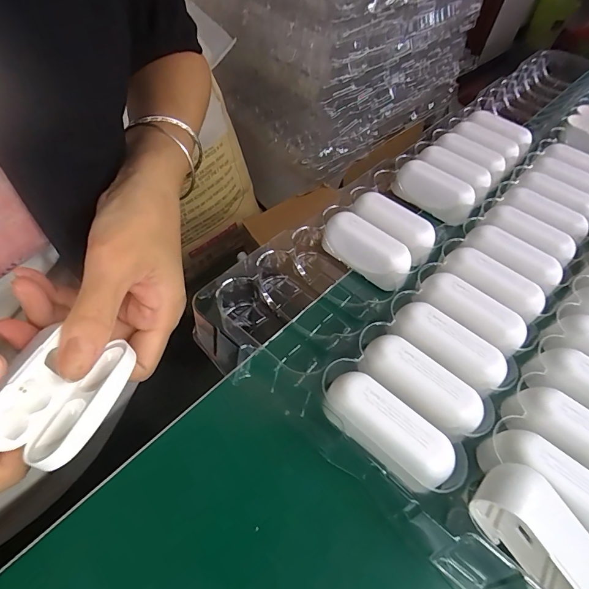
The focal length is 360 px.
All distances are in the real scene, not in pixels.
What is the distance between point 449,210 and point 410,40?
0.657 metres

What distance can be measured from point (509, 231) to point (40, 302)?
0.956ft

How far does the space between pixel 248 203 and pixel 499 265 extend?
30.21 inches

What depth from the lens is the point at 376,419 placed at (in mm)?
163

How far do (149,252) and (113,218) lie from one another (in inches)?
1.01

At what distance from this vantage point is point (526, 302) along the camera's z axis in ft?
0.697

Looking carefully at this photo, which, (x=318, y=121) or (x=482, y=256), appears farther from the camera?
(x=318, y=121)

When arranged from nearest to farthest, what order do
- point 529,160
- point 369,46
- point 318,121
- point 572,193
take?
point 572,193
point 529,160
point 369,46
point 318,121

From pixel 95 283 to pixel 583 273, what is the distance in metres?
0.292

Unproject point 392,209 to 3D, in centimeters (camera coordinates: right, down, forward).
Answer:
(6.9, -5.9, 25.6)

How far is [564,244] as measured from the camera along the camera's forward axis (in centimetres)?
24.5

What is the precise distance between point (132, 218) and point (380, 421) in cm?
16.6

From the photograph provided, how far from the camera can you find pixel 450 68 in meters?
1.017

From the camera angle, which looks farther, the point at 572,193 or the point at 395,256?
the point at 572,193

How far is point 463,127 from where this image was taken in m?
0.334

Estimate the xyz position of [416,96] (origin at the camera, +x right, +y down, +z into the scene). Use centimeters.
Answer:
(31.5, -51.3, 94.4)

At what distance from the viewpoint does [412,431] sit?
16.0 cm

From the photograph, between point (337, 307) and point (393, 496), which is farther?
point (337, 307)

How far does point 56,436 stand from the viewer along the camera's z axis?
171 millimetres

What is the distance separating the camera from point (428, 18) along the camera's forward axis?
775mm

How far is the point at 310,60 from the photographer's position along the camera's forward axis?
2.197 feet

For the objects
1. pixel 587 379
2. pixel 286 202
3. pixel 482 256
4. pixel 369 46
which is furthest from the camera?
pixel 286 202

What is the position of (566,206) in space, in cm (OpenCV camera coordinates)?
(20.0, -6.5, 26.8)
